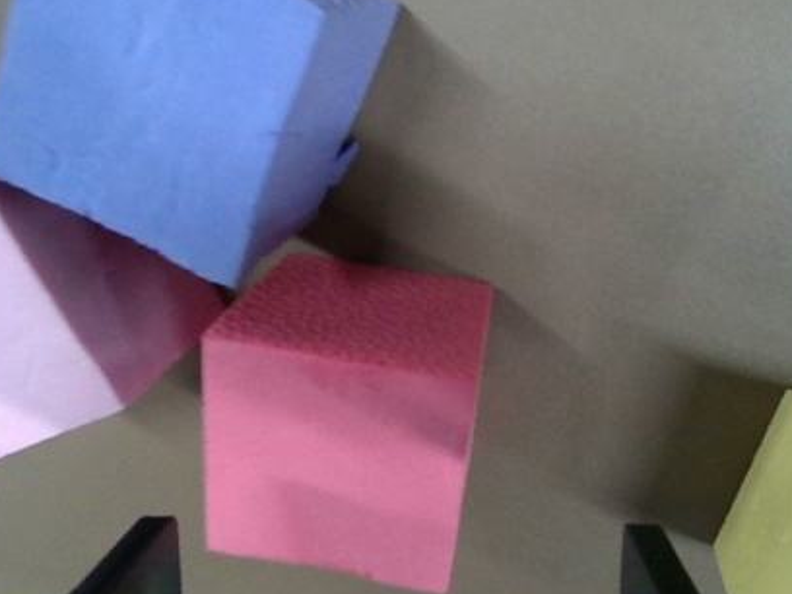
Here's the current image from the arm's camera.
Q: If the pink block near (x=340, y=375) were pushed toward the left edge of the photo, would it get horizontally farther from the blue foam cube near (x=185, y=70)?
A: No
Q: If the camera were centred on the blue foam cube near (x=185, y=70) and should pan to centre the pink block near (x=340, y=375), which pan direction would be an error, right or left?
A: Left
